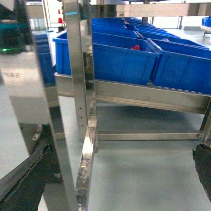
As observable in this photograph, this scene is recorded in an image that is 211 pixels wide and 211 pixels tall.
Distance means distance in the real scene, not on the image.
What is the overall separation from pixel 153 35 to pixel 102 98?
90.7 centimetres

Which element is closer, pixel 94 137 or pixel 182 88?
pixel 94 137

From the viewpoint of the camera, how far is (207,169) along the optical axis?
85 mm

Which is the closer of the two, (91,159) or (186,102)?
(91,159)

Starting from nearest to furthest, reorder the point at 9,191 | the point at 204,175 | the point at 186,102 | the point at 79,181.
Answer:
the point at 9,191 < the point at 204,175 < the point at 79,181 < the point at 186,102

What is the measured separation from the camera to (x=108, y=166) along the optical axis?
0.786m

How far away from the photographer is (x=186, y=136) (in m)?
0.904

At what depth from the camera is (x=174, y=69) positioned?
825 mm

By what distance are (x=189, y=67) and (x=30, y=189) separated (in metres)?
0.885

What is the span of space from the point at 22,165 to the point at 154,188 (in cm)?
72.5

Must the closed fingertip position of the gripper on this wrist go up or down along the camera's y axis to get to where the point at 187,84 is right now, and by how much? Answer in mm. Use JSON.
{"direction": "up", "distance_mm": 129}

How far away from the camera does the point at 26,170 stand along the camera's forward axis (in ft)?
0.253

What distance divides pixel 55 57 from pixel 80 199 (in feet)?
2.032

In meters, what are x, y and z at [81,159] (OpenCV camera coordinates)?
(-0.080, 0.182, 0.581)

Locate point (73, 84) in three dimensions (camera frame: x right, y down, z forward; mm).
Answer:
(-136, -88, 740)

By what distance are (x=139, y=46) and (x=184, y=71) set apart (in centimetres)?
33.8

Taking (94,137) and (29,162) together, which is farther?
(94,137)

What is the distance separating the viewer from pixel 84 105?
0.791 m

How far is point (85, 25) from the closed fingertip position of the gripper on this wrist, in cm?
56.9

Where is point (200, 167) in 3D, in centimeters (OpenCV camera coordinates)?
(5.0, 3.3, 9.1)

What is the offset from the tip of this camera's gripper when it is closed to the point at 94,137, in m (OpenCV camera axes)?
(-0.053, 0.100, 0.579)

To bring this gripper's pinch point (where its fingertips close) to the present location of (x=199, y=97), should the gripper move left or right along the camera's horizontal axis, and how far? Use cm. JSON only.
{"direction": "right", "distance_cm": 44.1}

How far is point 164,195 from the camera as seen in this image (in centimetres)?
66.6

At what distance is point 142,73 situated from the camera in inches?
32.77

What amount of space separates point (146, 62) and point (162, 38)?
31.37 inches

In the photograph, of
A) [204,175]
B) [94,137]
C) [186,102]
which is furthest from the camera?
[186,102]

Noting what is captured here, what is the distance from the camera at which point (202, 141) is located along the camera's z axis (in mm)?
921
